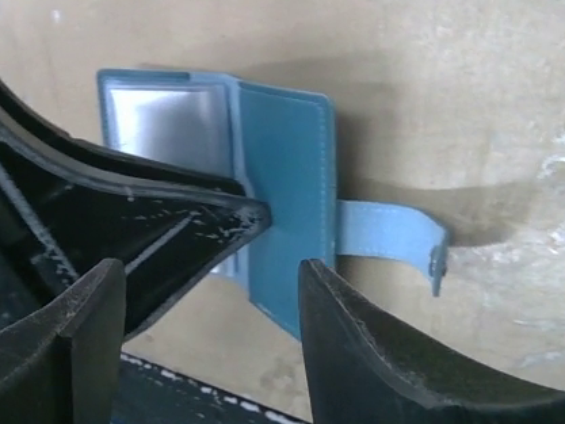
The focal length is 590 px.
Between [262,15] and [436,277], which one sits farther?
[262,15]

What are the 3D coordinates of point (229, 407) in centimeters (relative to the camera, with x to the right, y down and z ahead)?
(-3.1, 11.0, 33.1)

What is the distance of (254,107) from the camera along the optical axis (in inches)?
9.49

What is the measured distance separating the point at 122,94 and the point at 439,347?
0.236 metres

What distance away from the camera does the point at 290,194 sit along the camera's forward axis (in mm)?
234

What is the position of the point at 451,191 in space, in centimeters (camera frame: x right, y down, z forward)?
(5.8, -0.7, 21.1)

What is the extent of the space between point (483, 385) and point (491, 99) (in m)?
0.138

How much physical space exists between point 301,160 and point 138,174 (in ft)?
0.235

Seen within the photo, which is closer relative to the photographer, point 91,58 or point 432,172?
point 432,172

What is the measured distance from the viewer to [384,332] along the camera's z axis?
0.320ft

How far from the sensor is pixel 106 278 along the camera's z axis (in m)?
0.123

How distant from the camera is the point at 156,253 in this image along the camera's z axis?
0.718 ft

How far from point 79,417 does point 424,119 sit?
0.156 meters

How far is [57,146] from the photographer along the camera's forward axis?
228mm

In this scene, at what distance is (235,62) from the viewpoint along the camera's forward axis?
0.849 ft

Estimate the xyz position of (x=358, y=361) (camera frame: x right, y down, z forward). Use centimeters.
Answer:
(1.1, 2.2, 8.9)

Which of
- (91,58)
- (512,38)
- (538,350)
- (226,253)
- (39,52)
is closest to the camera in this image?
(512,38)

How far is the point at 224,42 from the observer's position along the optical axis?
0.851ft

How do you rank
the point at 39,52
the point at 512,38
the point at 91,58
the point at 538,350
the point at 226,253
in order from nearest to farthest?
the point at 512,38 → the point at 538,350 → the point at 226,253 → the point at 91,58 → the point at 39,52

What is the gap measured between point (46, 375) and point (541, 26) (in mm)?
165

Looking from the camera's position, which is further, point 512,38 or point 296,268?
point 296,268

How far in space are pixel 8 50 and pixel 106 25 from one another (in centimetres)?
12.4

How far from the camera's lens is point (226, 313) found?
0.313 metres
